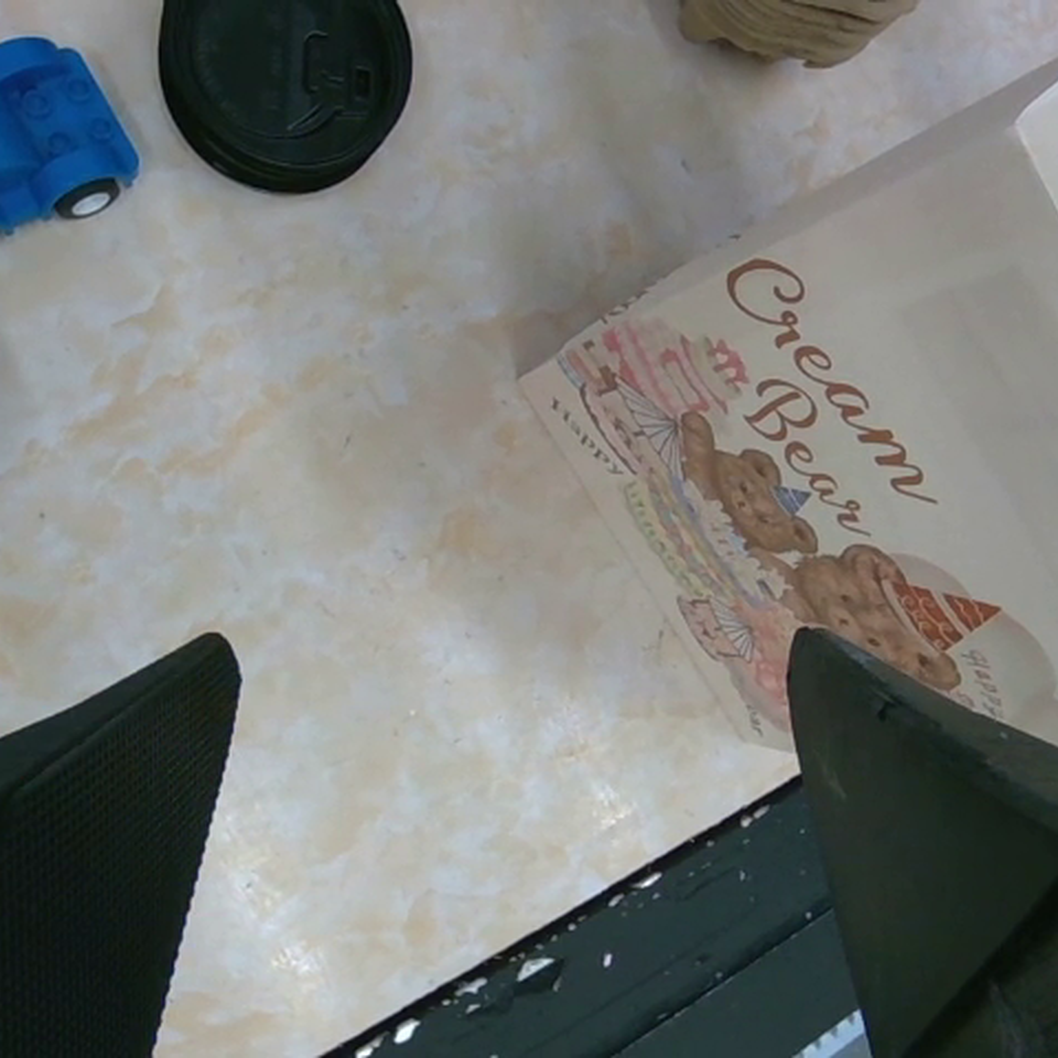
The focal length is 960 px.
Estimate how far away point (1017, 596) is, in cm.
25.9
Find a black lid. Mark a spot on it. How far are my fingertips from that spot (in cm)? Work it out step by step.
Where the fingertips would meet: pixel (511, 653), depth ≈ 14.9 cm
Black lid: pixel (285, 71), depth ≈ 36.5 cm
Ahead = object depth - fingertip depth = 36.5 - 14.9 = 21.6 cm
Right of the fingertips ≈ -8.7 cm
Down from the fingertips ≈ -19.6 cm
Total distance = √(ahead² + right² + down²) = √(21.6² + (-8.7)² + (-19.6)²) = 30.4 cm
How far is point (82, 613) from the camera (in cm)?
36.5
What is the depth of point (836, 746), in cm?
12.5
